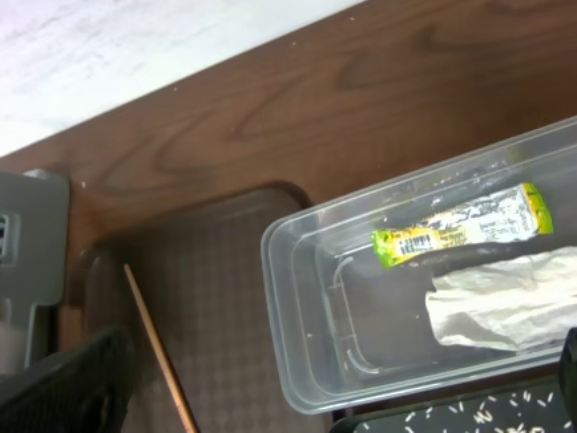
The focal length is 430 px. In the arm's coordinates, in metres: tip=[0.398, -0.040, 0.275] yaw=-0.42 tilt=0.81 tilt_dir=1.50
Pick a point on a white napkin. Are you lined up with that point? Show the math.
White napkin: at (507, 306)
Spot straight below the gripper: (461, 355)
Error right in the image ≈ 0.038 m
Error up in the image ≈ 0.035 m
Image right, in the arm's axes = (cos(yaw), sin(yaw)) = (cos(-0.42), sin(-0.42)) = (0.913, -0.408)
Image up, in the arm's axes = (-sin(yaw), cos(yaw)) = (0.408, 0.913)
Move = error right × image right + error up × image up = 0.038 × (0.913, -0.408) + 0.035 × (0.408, 0.913) = (0.049, 0.016) m
Target = tip + move = (0.398, -0.040) + (0.049, 0.016) = (0.447, -0.024) m
Length of the move = √(0.049² + 0.016²) = 0.052 m
Lined up (within 0.02 m)? 0.052 ≥ 0.02, so no
